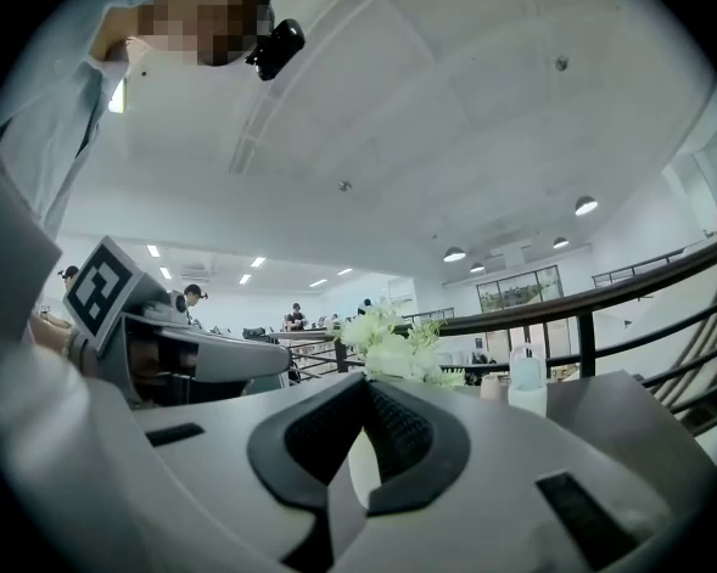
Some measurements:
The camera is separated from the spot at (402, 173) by 3.01 m.
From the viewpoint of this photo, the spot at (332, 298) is 6.36 m away.
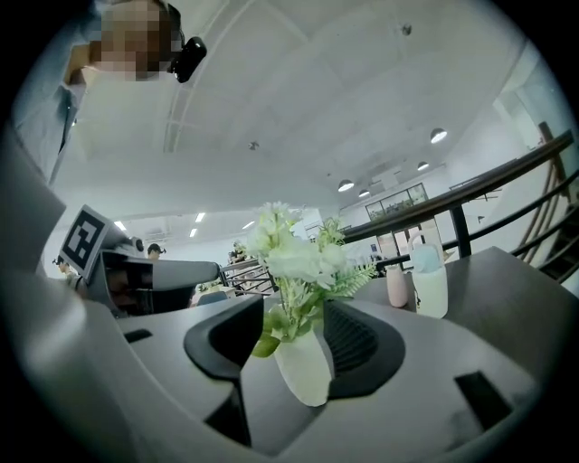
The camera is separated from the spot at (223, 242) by 5.92 m.
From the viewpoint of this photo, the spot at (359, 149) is 3.94 m away.
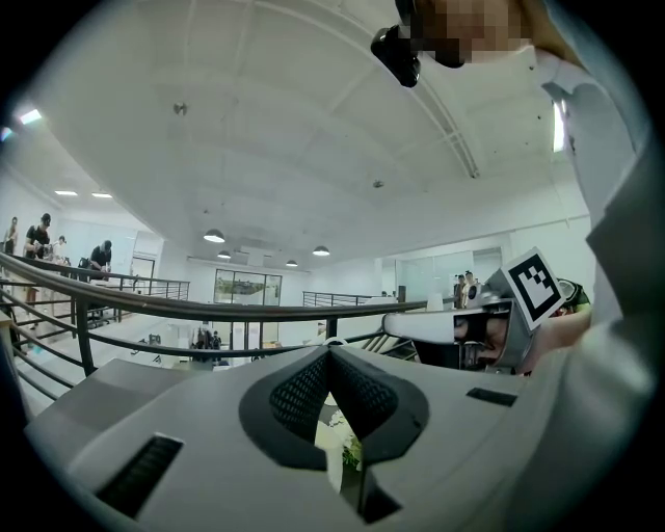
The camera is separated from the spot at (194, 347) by 4.76 m.
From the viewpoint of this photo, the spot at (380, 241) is 4.29 m away.
